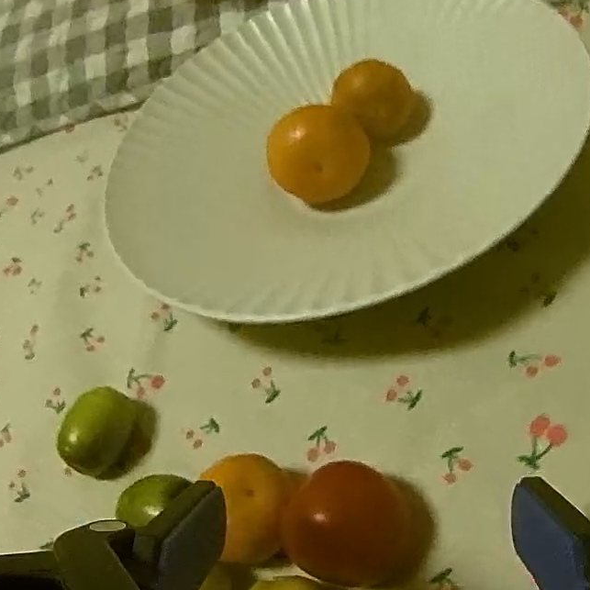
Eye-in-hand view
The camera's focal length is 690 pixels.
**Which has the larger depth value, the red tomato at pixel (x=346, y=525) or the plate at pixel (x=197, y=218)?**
plate

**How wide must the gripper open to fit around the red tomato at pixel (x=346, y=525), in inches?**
1.5

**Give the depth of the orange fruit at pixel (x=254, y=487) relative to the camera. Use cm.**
20.4

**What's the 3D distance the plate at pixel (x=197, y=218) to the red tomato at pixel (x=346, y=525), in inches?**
6.1

